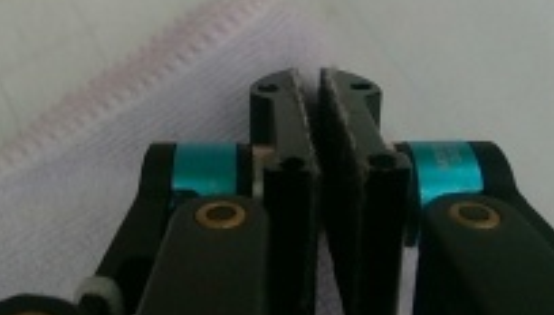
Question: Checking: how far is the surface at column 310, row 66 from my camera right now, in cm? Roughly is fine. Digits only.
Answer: 12

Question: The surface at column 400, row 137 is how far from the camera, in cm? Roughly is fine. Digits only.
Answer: 13

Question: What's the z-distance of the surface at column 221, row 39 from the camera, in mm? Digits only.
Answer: 120

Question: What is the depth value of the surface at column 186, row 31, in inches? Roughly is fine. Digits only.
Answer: 5

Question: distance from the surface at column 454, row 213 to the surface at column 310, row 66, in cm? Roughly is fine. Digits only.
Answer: 6

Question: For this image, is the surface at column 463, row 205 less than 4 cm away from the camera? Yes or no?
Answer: No.

